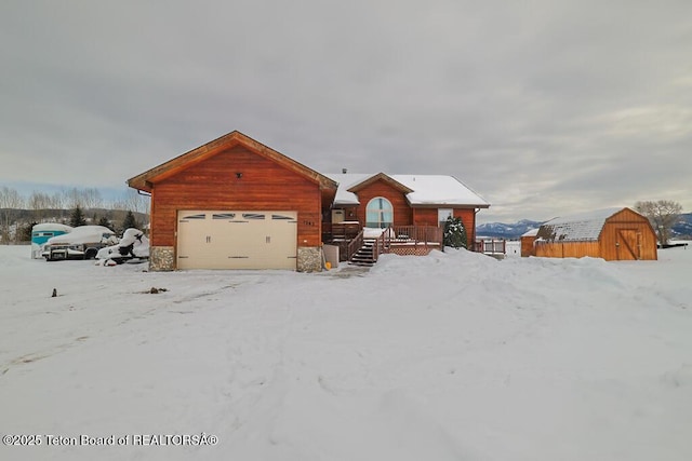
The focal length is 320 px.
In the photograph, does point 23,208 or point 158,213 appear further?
point 23,208

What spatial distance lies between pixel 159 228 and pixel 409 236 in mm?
11899

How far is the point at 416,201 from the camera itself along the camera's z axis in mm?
20547

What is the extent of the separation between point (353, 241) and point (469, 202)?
30.2 feet

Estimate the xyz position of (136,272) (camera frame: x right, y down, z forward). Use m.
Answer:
(-8.49, 1.71, 12.83)

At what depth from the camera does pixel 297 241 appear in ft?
45.6

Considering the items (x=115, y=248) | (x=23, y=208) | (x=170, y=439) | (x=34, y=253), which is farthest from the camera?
(x=23, y=208)

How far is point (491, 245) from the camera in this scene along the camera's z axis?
871 inches

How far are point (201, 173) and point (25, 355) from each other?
10898mm

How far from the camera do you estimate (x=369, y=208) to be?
20.8m

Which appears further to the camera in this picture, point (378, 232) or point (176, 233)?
point (378, 232)

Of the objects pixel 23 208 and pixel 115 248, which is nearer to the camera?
pixel 115 248

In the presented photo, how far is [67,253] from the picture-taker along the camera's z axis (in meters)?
18.2

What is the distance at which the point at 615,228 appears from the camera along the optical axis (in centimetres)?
2005

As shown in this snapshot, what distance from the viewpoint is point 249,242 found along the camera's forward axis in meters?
13.8

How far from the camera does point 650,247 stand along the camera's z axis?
20234 millimetres

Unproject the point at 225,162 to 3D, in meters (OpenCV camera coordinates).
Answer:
(-5.25, -2.96, 13.76)

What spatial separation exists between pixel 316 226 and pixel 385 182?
8544mm

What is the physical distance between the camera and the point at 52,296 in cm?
744

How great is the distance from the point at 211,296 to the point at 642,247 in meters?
25.5

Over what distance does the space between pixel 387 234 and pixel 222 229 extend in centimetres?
897

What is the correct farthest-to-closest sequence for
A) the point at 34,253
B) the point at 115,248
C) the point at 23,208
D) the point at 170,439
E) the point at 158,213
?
the point at 23,208, the point at 34,253, the point at 115,248, the point at 158,213, the point at 170,439

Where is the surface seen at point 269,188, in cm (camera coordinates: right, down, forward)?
(-333, -184, 1380)
